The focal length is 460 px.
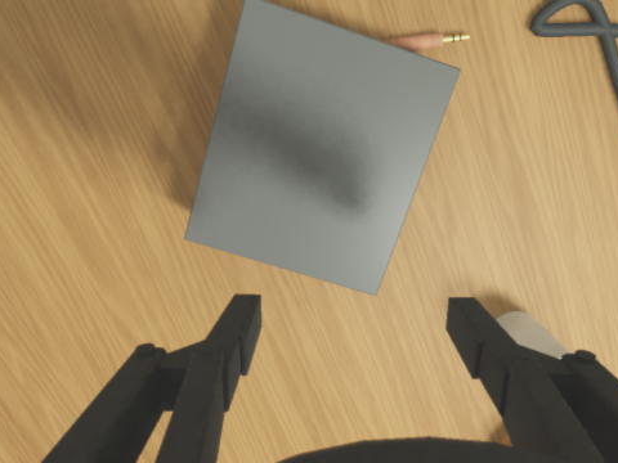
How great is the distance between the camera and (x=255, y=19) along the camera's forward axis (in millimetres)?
195

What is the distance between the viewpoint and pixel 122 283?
271 mm

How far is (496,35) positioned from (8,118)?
258mm

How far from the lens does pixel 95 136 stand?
250mm

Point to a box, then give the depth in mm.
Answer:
[317, 147], 208 mm

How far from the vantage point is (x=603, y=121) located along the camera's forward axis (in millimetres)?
241

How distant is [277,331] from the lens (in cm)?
27.7

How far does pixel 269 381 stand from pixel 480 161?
0.594ft

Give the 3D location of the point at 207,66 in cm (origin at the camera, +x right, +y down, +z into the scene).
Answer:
(-5.2, -8.5, 23.9)

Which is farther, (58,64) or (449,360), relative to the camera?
(449,360)

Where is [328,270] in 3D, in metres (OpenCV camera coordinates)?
(0.010, 0.019, 0.223)

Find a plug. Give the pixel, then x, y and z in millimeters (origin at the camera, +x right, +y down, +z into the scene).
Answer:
(426, 41), at (59, -94, 227)

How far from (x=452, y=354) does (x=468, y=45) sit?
0.177 m

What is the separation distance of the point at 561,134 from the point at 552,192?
0.104 ft

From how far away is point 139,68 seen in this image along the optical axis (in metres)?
0.240

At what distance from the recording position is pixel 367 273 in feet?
0.731

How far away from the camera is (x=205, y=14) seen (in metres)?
0.233
